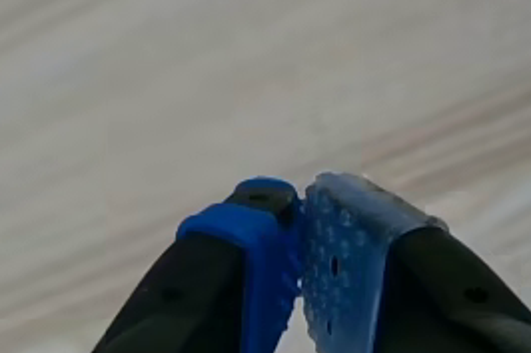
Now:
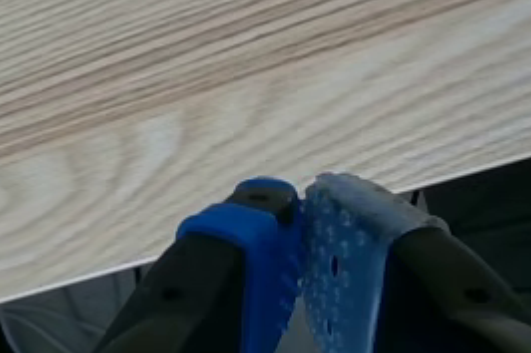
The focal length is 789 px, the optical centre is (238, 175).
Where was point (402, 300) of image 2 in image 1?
on the gripper
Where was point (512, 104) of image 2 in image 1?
out of view
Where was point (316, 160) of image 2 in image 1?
hidden
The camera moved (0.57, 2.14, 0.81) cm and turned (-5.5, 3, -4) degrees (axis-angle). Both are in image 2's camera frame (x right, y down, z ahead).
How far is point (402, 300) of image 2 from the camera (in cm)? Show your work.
In image 1: it moves with the camera, so can't triangulate
Estimated depth: about 9.5 cm
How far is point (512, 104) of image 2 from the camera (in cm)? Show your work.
In image 1: out of view, so can't triangulate
Estimated depth: about 17.2 cm
